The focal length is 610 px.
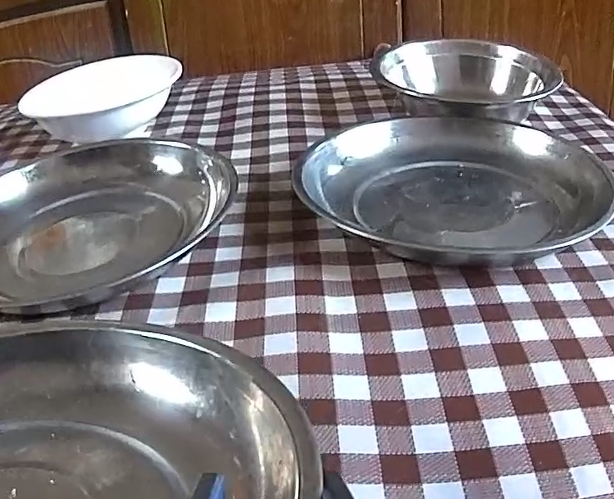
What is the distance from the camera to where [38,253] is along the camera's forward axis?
1.235 ft

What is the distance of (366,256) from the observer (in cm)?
35.2

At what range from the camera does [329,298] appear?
0.315 m

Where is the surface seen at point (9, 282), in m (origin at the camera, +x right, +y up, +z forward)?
(-0.187, -0.016, 0.353)

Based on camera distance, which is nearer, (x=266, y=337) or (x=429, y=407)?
(x=429, y=407)

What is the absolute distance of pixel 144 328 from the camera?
0.655 ft

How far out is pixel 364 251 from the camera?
0.357 meters

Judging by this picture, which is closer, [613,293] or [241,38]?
[613,293]

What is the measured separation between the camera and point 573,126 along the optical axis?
0.506 meters

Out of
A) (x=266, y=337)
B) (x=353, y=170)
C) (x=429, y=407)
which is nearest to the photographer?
(x=429, y=407)

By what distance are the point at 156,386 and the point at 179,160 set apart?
0.270m

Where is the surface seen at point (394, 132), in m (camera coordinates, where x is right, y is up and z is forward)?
(0.068, 0.091, 0.465)

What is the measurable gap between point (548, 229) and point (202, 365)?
262mm

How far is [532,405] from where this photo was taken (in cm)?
24.5

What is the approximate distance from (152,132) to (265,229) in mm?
215

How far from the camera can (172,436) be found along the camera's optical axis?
185 millimetres

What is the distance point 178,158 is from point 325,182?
11.2cm

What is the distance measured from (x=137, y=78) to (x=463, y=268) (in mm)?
390

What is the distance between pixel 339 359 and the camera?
274mm

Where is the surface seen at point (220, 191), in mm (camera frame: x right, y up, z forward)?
(-55, 38, 386)

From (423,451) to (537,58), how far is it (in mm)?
426

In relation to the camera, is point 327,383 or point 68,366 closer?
point 68,366

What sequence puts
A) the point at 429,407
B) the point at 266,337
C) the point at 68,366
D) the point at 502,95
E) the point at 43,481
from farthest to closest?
the point at 502,95, the point at 266,337, the point at 429,407, the point at 68,366, the point at 43,481
